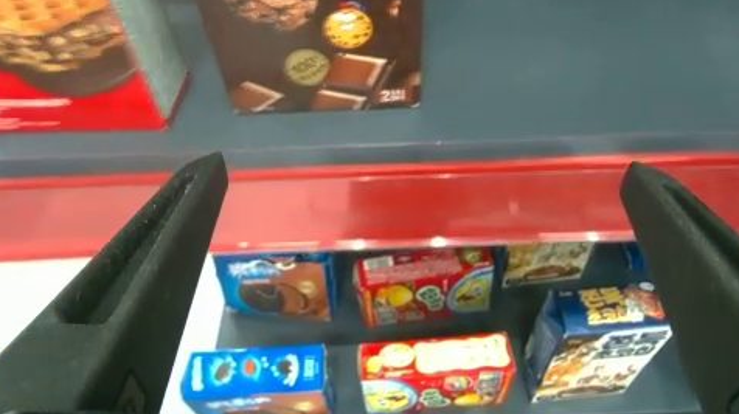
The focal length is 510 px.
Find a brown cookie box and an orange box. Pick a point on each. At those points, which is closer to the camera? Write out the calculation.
Brown cookie box: pixel (295, 69), depth: about 22.0 cm
Orange box: pixel (437, 371), depth: about 45.6 cm
Compare the depths: 22.0 < 45.6
Closer to the camera: brown cookie box
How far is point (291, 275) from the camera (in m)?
0.527
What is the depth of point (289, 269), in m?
0.520
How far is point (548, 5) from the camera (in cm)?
29.2
